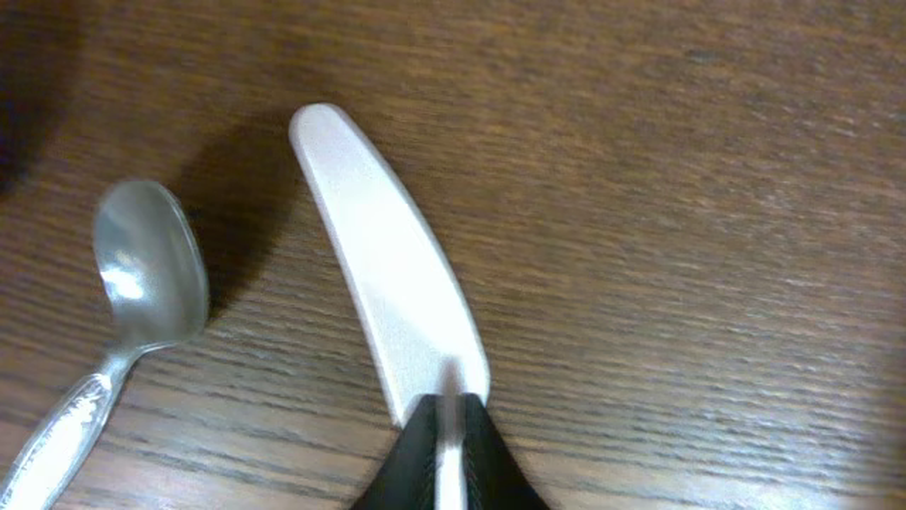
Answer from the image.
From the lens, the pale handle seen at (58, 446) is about 4.2 inches away.
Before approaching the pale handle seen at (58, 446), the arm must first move 3.6 inches to the left and 0.6 inches down.
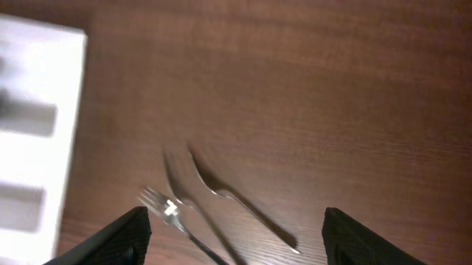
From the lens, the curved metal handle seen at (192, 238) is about 12.1 inches away.
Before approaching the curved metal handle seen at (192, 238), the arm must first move 2.1 inches to the left and 7.2 inches down.
